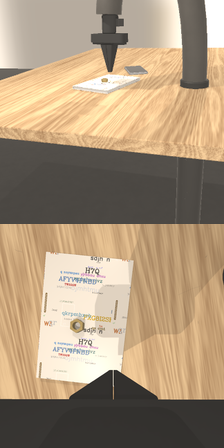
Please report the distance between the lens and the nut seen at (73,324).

About 173 mm.

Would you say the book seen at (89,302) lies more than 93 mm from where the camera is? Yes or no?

yes

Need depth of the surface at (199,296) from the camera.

Around 184 mm.

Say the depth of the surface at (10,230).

I'd estimate 185 mm.

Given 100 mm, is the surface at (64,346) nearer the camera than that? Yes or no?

no

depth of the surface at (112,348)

Maybe 180 mm.

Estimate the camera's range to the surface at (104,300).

Depth: 177 mm.

